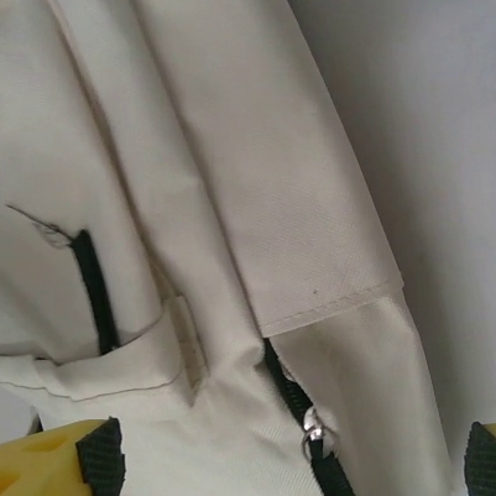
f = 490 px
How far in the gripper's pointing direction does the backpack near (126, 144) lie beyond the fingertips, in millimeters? around 101 mm
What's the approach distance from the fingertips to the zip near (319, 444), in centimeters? around 4.8 cm
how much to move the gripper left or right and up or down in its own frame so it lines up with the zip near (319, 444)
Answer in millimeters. right: 9 mm, down: 50 mm
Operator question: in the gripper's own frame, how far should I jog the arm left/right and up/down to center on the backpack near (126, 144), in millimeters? left: 59 mm, up: 36 mm
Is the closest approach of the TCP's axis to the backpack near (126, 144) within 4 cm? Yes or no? no
